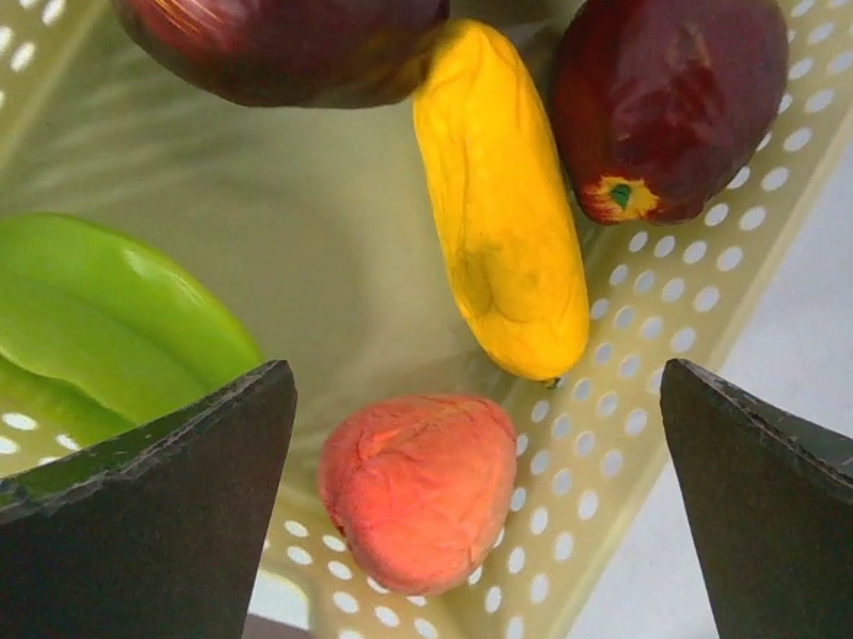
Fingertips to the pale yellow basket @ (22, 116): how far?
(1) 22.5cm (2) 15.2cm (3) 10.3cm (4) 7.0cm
(2)
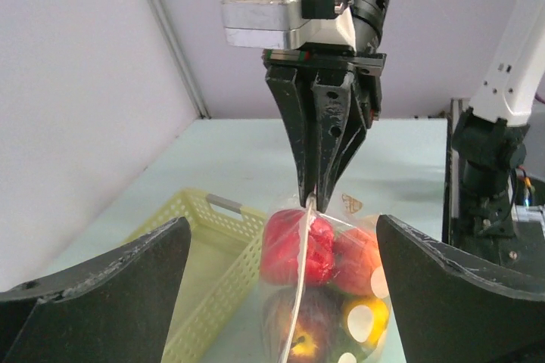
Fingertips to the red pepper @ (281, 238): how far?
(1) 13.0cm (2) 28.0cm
(1)
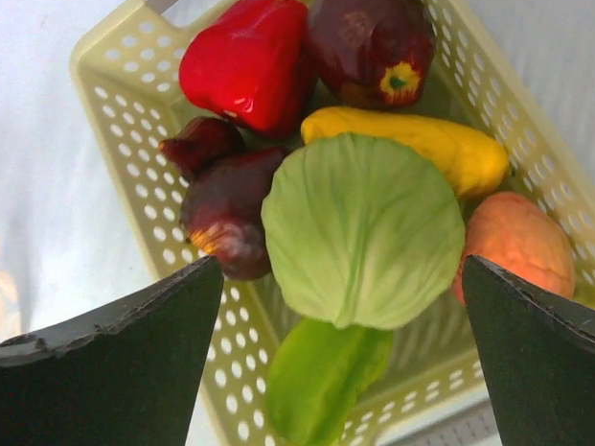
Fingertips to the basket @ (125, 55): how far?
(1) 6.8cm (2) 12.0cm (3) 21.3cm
(3)
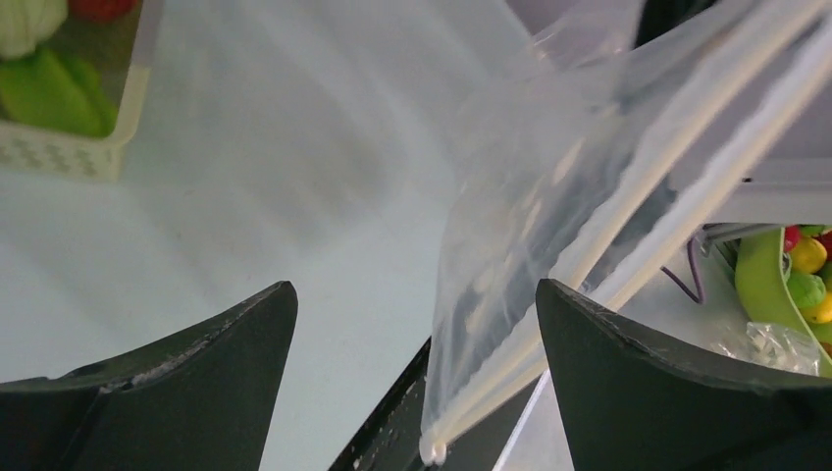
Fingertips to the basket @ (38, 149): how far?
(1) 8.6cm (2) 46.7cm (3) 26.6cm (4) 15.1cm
(3)
